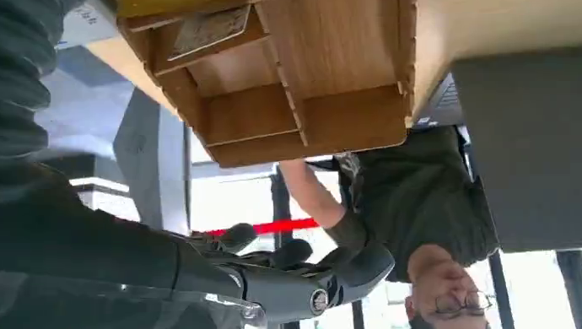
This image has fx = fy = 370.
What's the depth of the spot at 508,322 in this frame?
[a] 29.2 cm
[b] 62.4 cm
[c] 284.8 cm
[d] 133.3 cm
[c] 284.8 cm
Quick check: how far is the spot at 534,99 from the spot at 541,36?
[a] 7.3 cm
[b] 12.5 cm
[a] 7.3 cm
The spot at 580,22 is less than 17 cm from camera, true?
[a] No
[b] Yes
[a] No
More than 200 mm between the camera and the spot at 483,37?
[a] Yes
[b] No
[a] Yes
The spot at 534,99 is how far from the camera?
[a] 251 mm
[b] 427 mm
[b] 427 mm
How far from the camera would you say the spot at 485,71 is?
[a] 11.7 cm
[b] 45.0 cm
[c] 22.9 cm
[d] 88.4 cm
[b] 45.0 cm
